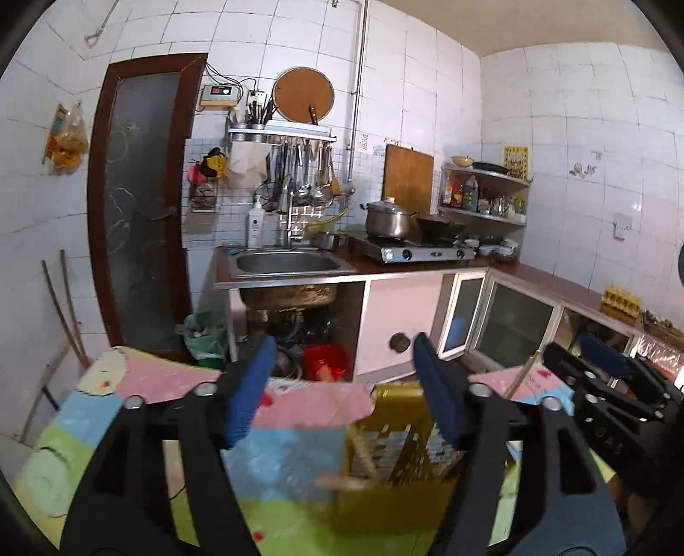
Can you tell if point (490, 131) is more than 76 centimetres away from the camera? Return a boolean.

true

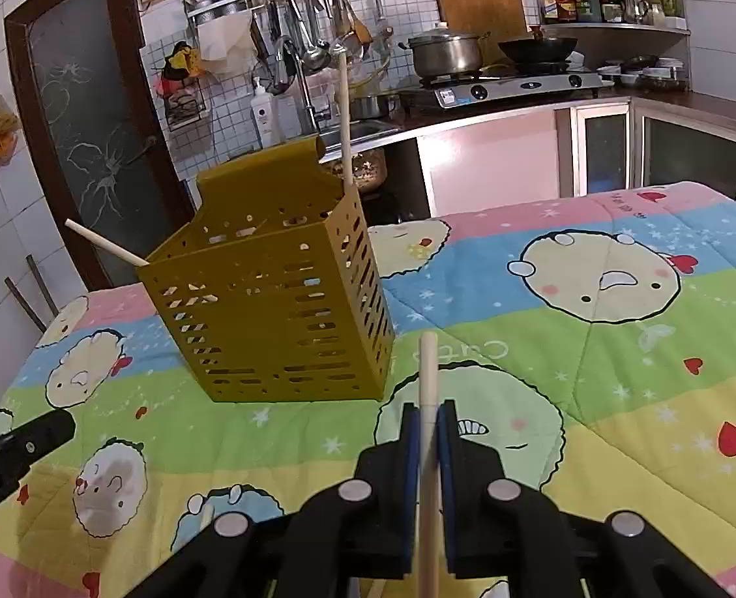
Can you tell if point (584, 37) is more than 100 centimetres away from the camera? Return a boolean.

true

